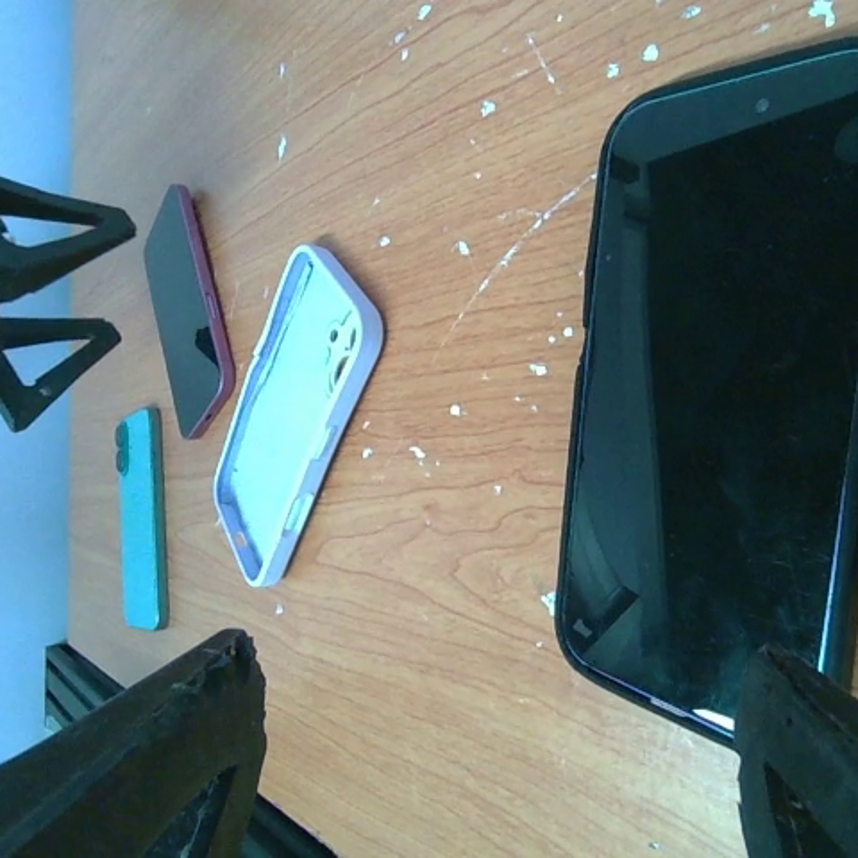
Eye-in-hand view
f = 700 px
vertically in the picture, does the dark-red phone at pixel (179, 272) go down or up to reach the teal phone at pixel (140, 433)?
(a) down
(b) up
Answer:
(a)
Horizontally, relative to the lilac case at pixel (322, 338), is the teal phone at pixel (140, 433) left or right in the picture?
(a) left
(b) right
Answer:
(a)
Does the lilac case at pixel (322, 338) appear to the left or to the right of the dark-red phone at pixel (179, 272) in the frame?
(a) left
(b) right
Answer:
(b)
Which side of the image should the black phone at pixel (755, 195) move toward to become horizontally centred?
(a) right
(b) left
Answer:
(b)
Should the lilac case at pixel (322, 338) go down or up in the frame in order to reach the black phone at pixel (755, 195)?
(a) down
(b) up
Answer:
(b)
Camera-relative depth: does the lilac case at pixel (322, 338) move closer or farther to get to the teal phone at pixel (140, 433)?
(a) farther
(b) closer
Answer:
(a)
